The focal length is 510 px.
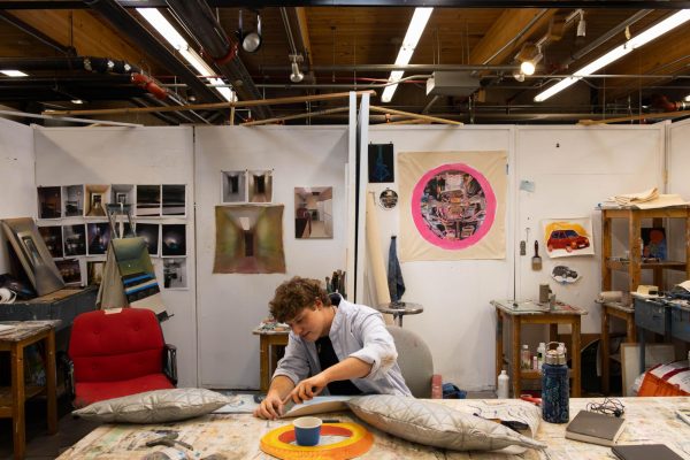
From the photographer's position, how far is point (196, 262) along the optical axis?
4551mm

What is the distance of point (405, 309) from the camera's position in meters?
4.03

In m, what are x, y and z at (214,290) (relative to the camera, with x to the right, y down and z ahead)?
(-1.17, 0.54, 4.55)

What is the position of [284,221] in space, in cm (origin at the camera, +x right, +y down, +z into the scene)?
(-54, -8, 454)

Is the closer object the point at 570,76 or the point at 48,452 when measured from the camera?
the point at 48,452

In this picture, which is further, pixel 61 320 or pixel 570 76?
pixel 570 76

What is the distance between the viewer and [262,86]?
5.27m

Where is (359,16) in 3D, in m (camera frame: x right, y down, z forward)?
(0.14, -2.05, 4.86)

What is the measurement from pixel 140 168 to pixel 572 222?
393cm

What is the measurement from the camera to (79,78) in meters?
4.59

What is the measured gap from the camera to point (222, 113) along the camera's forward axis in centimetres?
686

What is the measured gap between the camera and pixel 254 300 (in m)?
4.55

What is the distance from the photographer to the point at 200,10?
296 centimetres

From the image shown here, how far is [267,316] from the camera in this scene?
4.42 meters

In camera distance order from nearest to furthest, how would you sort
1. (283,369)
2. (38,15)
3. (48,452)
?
(283,369), (48,452), (38,15)

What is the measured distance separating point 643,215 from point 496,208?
116 centimetres

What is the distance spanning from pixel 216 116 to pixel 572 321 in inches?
200

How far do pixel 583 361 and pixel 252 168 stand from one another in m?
3.48

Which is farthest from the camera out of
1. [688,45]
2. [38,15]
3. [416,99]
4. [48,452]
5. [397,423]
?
[416,99]

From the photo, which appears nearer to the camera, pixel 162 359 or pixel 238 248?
pixel 162 359

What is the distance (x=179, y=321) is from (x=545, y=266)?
3.35 m

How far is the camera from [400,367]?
2428mm

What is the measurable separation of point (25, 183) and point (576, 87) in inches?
286
